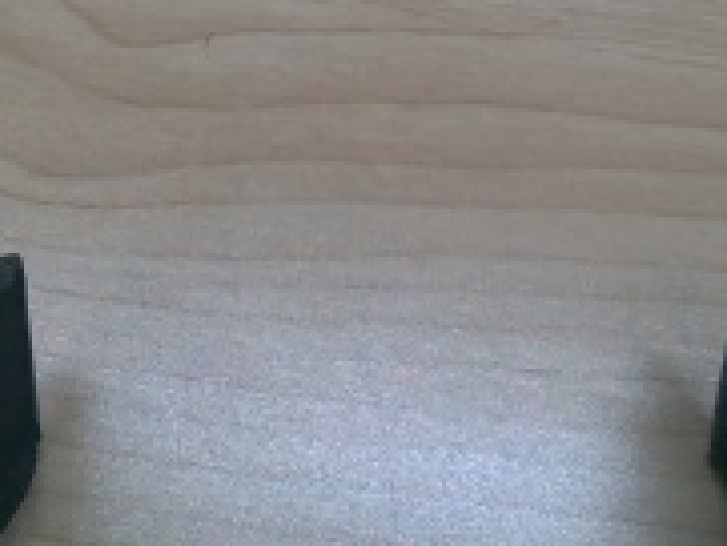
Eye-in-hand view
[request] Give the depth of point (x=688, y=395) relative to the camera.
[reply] About 11.1 cm from the camera.
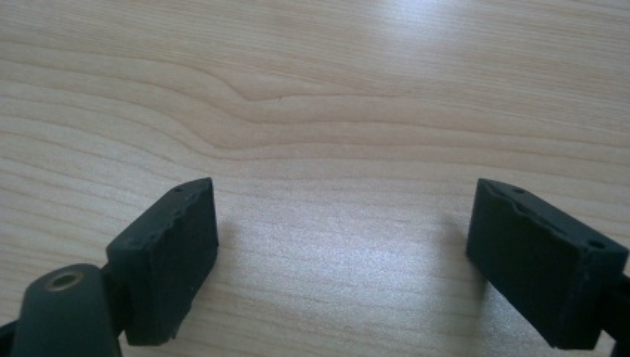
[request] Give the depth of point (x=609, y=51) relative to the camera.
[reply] About 14.5 cm from the camera.
